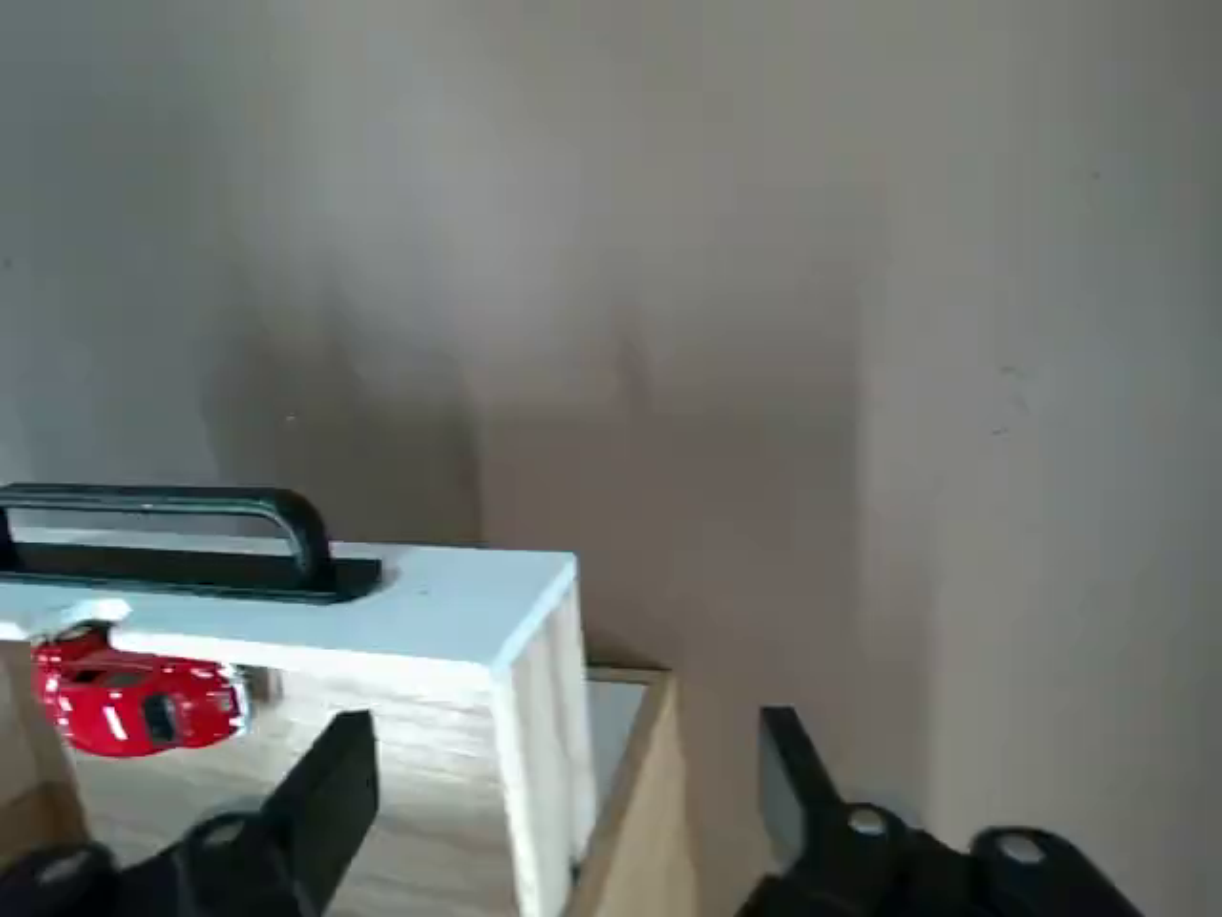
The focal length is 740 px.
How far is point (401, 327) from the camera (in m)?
0.392
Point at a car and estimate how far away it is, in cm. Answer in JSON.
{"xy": [136, 696], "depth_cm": 26.1}
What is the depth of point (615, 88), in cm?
32.6
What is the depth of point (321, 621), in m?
0.241
